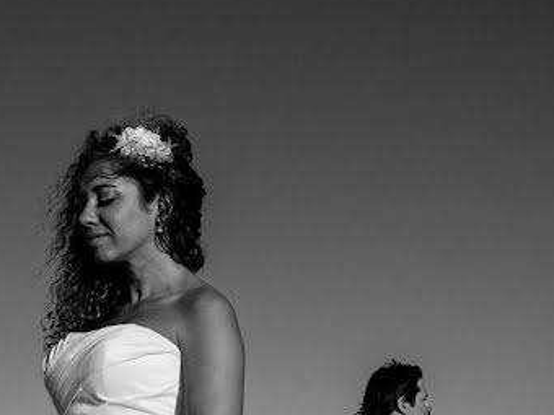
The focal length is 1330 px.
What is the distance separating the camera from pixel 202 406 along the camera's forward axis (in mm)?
2827

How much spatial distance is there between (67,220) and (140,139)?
44 cm

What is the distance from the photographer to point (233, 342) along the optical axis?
291 centimetres

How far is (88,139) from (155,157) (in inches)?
9.3

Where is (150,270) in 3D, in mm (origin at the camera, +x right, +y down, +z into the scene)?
(-299, 151, 3145)

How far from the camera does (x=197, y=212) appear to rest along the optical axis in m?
3.29

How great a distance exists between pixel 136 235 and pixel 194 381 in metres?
0.43

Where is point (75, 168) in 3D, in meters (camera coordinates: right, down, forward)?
(-0.51, -0.10, 3.34)

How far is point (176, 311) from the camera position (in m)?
3.01

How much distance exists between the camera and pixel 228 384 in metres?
2.85

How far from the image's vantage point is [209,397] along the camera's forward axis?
9.28ft

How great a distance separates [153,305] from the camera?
309 cm

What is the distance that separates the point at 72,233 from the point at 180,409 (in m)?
0.65

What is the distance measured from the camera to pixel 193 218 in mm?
3275

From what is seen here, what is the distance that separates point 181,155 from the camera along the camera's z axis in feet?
10.8

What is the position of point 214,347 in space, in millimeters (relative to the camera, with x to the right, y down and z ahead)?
(-136, 302, 2879)
